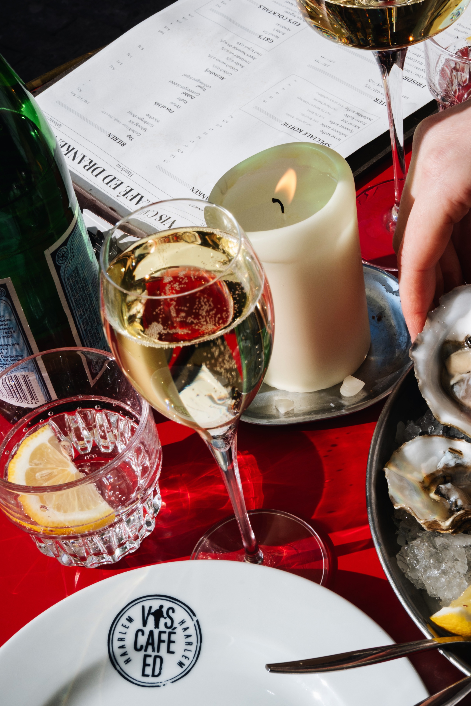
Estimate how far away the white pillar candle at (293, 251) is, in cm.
63.0
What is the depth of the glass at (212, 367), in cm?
50.4
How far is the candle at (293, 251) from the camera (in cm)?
63.0
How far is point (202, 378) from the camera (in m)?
0.47
